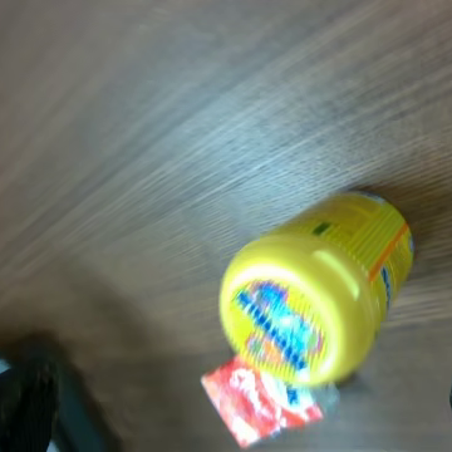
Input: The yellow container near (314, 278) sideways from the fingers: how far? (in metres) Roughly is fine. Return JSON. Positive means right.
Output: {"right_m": 0.02}
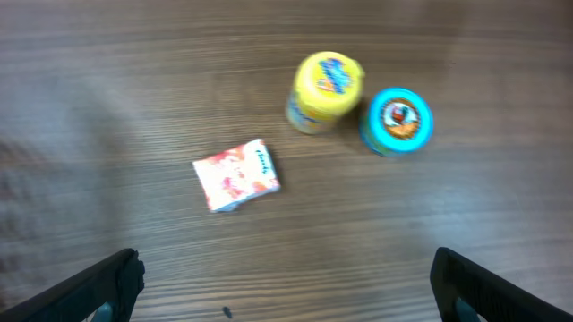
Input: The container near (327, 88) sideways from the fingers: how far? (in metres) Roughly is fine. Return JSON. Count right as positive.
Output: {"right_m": 0.03}
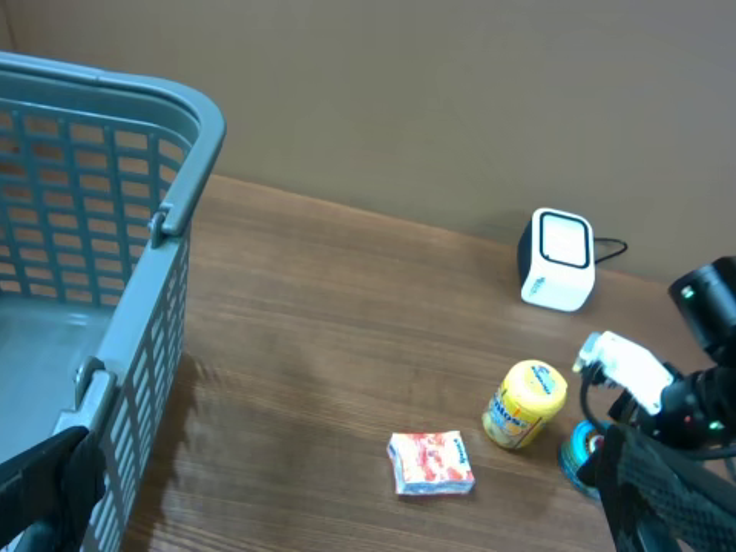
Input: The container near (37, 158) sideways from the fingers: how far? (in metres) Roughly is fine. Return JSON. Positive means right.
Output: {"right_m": -0.26}
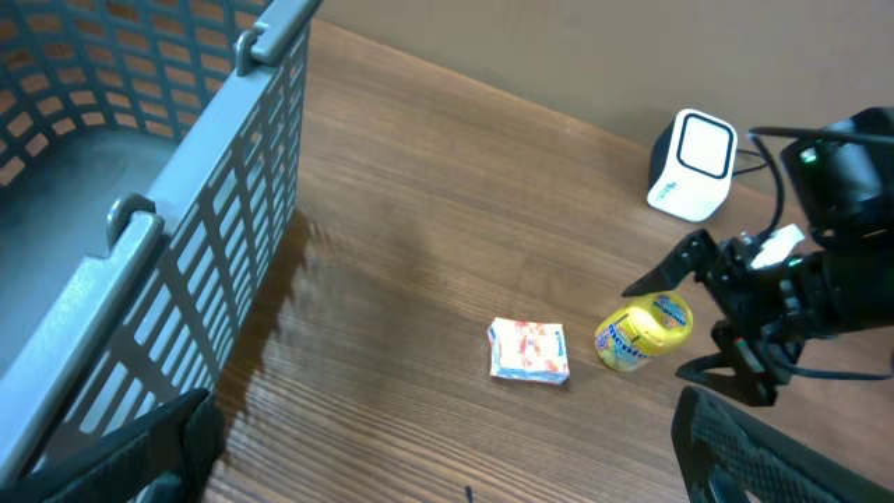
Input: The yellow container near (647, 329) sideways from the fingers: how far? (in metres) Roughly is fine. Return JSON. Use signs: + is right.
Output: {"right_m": 0.18}
